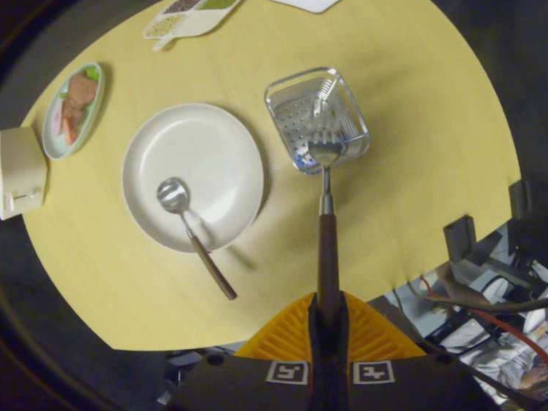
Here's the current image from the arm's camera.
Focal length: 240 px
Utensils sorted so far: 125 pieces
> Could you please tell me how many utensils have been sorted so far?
125 pieces
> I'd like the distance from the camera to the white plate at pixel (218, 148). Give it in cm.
30.2 centimetres
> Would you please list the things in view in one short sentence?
There is a yellow table with a round white plate, a spoon, a fork, a metal basket, a small oval dish of food and a divided dish, with some cables off to the side.
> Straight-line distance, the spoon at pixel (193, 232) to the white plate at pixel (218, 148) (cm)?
13.0 centimetres
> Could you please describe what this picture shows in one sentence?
A gripper holds a dark-handled fork over a metal basket on a round yellow table, beside a white plate with a spoon resting on it.
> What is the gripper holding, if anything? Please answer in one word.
Fork
